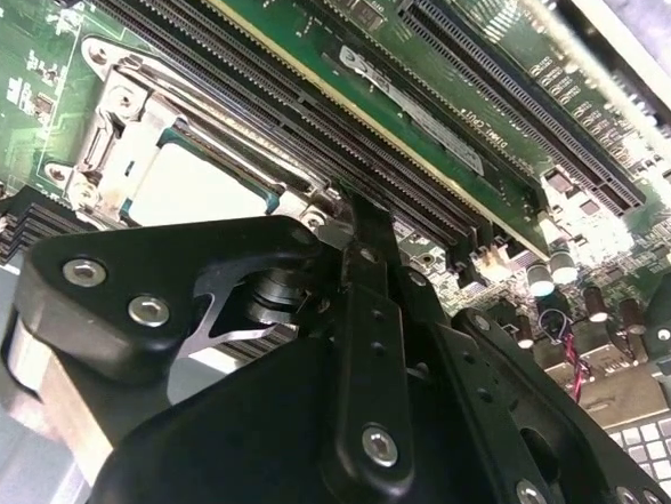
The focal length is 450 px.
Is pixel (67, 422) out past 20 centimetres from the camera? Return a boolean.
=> false
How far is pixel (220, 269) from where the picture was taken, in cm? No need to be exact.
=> Pixel (220, 269) sits about 9 centimetres away.
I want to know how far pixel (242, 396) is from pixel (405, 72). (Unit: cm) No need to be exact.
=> Roughly 9 centimetres.
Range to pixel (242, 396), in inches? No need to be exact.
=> Estimated at 3 inches.
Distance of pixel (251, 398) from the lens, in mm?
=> The depth is 71 millimetres.
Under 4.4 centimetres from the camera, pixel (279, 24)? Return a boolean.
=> false
